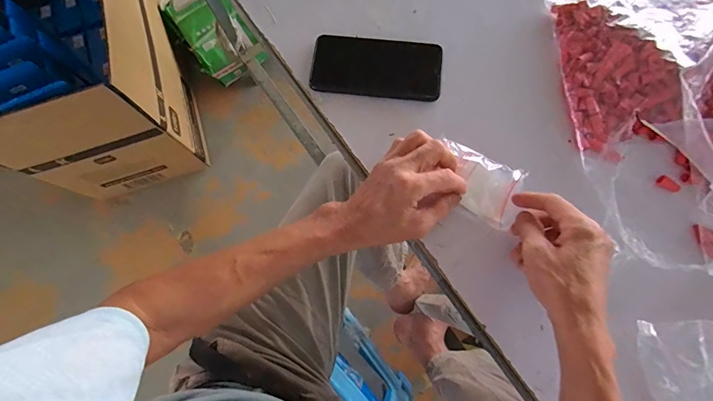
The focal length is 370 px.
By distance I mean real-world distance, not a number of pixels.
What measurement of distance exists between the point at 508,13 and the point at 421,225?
32.0 centimetres

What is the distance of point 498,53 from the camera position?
47.6cm

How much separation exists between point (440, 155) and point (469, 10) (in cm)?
24.1

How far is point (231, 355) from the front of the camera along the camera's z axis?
474 millimetres

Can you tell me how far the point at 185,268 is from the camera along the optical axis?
355 mm

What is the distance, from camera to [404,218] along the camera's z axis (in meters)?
0.374

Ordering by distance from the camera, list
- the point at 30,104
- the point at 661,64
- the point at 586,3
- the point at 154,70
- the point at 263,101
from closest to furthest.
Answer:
1. the point at 661,64
2. the point at 586,3
3. the point at 30,104
4. the point at 154,70
5. the point at 263,101

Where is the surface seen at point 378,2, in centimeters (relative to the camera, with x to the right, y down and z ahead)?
(3.0, -26.4, 49.7)

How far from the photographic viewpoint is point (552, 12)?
47.8 cm

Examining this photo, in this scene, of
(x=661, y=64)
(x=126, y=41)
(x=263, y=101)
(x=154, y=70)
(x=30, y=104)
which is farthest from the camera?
(x=263, y=101)

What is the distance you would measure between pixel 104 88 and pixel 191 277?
2.196ft

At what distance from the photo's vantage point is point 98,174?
1110 mm

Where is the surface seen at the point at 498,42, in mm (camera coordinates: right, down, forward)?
(182, -203, 480)

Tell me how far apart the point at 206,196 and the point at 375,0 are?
3.304 feet

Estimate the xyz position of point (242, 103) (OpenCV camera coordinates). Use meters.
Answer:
(-0.412, -0.349, 1.349)

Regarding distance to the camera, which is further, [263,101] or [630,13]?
[263,101]

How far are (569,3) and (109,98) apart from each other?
90.2cm

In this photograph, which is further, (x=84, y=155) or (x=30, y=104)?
(x=84, y=155)

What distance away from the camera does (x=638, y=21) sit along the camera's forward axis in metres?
0.428

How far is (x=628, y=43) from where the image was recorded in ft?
1.416

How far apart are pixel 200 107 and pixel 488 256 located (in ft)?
4.000

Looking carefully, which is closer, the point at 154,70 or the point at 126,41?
the point at 126,41

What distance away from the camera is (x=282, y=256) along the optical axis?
37.7cm
